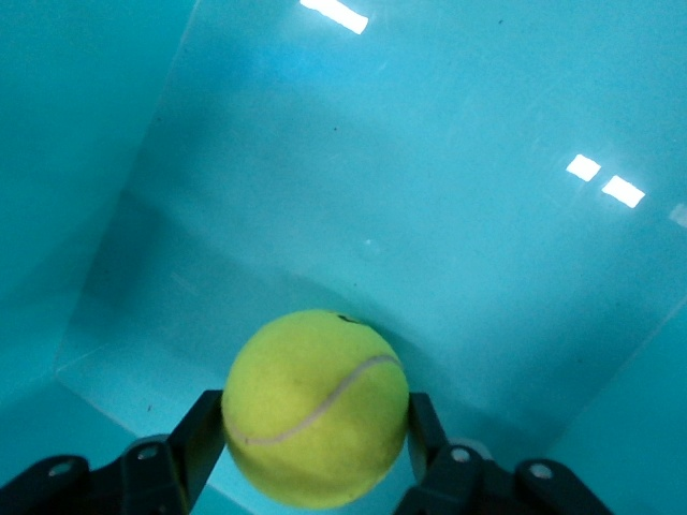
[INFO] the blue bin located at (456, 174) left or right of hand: right
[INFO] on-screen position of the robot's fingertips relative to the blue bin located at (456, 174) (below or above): below
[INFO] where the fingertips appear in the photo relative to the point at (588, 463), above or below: above
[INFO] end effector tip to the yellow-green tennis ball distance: 0.037m
